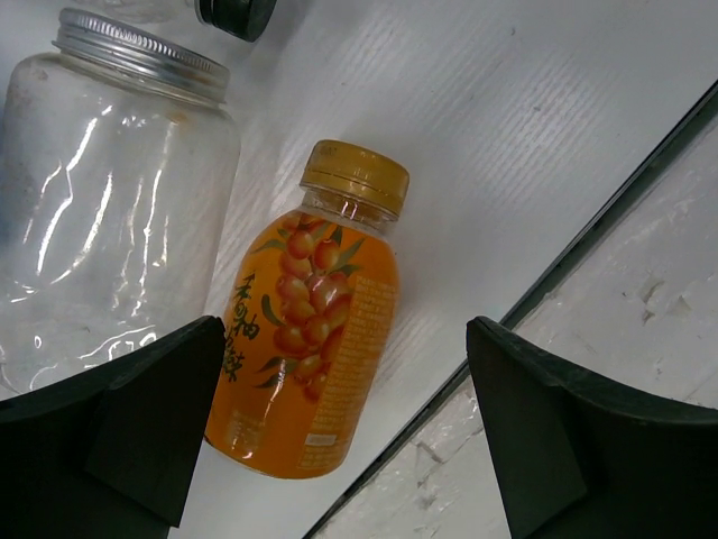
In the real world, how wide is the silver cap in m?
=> roughly 0.012 m
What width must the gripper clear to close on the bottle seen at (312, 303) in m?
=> roughly 0.057 m
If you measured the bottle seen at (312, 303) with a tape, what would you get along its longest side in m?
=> roughly 0.115 m
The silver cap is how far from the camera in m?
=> roughly 0.128 m
